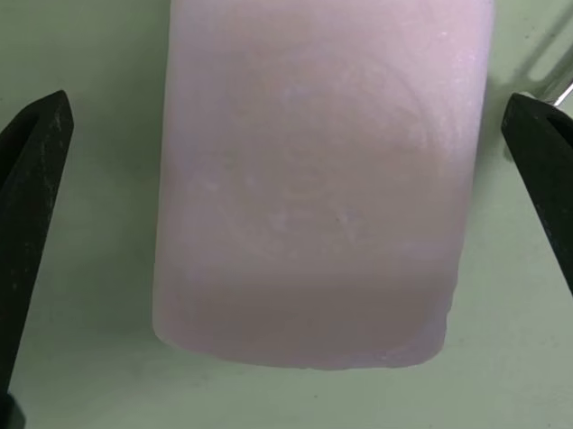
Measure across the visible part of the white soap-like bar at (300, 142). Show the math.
Real size ≈ 6.0 cm
Edge pixels: (163, 133), (475, 154)
Size in the image = √((475 − 163)² + (154 − 133)²) = 313 px
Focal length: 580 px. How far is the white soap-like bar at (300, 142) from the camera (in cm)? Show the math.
Distance = focal length × real size ÷ size in the image = 580 × 6.0 ÷ 313 = 11.1 cm
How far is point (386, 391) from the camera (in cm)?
14.3
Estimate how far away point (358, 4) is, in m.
0.106
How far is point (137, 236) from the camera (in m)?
0.140
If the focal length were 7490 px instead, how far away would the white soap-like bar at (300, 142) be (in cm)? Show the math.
Distance = focal length × real size ÷ size in the image = 7490 × 6.0 ÷ 313 = 143.6 cm
